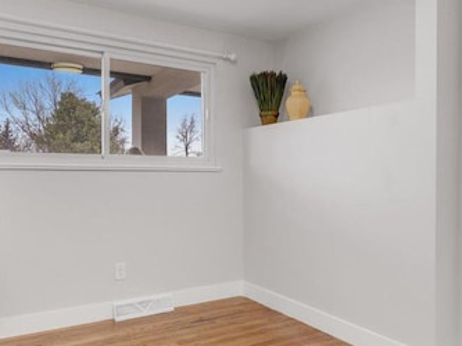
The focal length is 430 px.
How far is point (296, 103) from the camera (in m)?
3.36
